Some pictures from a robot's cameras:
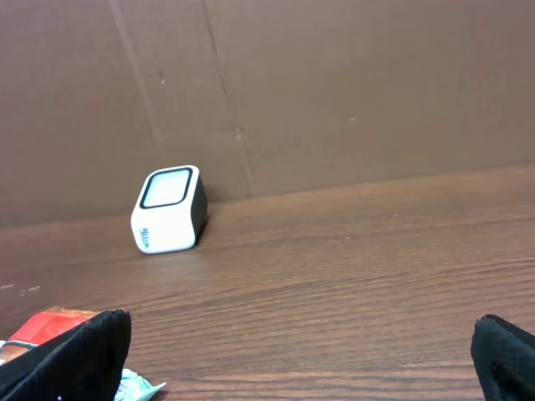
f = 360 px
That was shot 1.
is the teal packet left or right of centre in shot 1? left
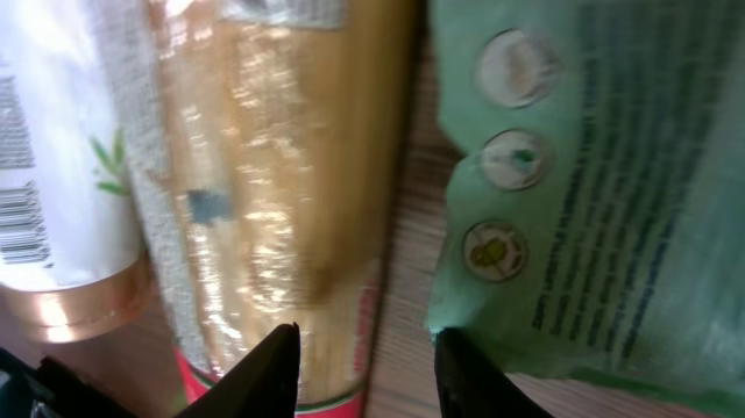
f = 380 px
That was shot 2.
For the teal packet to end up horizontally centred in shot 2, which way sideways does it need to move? left
